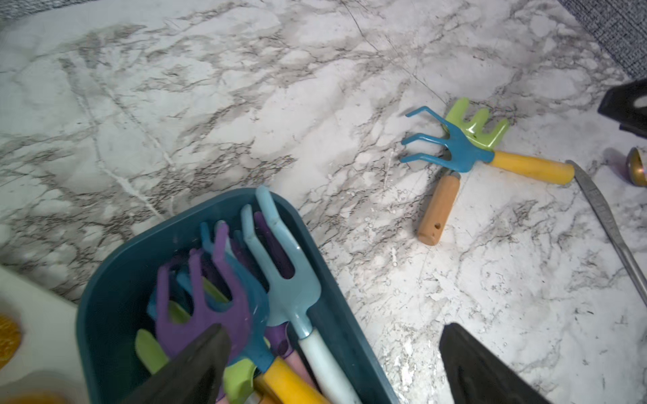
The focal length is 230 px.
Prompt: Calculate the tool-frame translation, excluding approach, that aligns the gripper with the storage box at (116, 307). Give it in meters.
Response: 0.159m to the left, then 0.050m down.

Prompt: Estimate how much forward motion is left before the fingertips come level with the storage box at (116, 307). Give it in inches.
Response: 2.2in.

